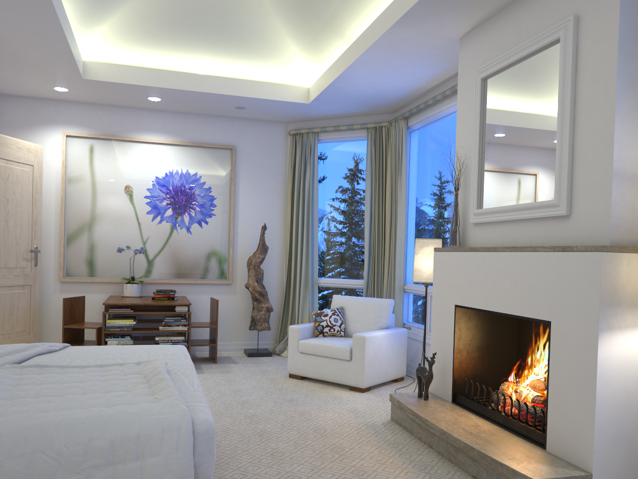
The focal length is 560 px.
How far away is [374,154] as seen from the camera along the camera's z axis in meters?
5.69

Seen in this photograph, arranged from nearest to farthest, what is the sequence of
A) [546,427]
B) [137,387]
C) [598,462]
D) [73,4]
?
1. [137,387]
2. [598,462]
3. [546,427]
4. [73,4]

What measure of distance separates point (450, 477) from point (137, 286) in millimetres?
3822

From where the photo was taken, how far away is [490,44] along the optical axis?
340 cm

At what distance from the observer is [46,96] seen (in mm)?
5435

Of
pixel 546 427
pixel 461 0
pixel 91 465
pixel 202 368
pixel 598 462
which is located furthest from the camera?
pixel 202 368

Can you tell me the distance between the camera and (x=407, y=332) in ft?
16.8

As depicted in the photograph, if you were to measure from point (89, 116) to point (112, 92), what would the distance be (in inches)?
22.3

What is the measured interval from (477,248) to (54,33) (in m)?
3.12

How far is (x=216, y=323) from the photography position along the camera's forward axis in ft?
17.6

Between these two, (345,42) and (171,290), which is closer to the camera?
(345,42)

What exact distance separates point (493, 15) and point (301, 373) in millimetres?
3010

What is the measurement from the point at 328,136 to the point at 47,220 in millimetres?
2929

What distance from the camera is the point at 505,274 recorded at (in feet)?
9.76

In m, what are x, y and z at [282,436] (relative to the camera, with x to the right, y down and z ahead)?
(-0.21, 1.15, 3.21)

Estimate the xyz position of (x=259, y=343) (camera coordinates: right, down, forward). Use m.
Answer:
(-0.64, 1.13, 6.07)

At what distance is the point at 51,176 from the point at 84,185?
308 mm

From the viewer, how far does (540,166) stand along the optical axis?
2886 millimetres

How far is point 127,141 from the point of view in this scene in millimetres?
5724

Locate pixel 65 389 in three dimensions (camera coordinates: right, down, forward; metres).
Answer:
(-0.92, 0.54, 2.02)

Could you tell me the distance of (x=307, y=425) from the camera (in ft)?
11.3

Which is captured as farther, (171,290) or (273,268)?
(273,268)
